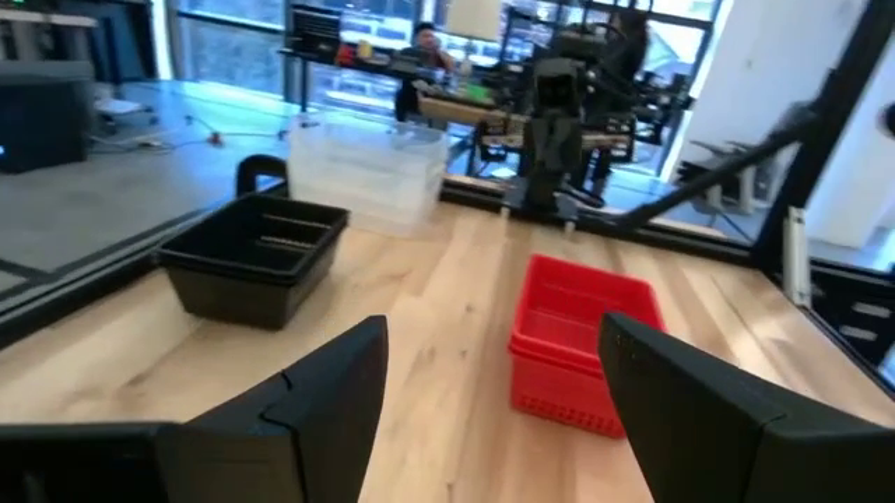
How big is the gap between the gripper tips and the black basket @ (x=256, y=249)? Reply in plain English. The gap from the gripper tips to the black basket @ (x=256, y=249) is around 42.1 cm.
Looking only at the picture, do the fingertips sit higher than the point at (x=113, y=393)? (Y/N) Y.
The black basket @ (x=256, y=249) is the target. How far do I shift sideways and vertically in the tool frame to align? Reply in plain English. To line the gripper up with the black basket @ (x=256, y=249) in its own frame, it should move 21.5 cm to the left and 9.9 cm down.
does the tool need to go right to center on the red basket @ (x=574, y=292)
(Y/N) Y
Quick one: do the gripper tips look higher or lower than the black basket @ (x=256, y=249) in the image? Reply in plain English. The gripper tips are lower in the image.
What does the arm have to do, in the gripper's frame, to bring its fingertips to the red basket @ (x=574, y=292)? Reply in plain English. In the end effector's own frame, reaching the red basket @ (x=574, y=292) takes a move of 10.8 cm to the right, 12.9 cm down and 30.8 cm forward.
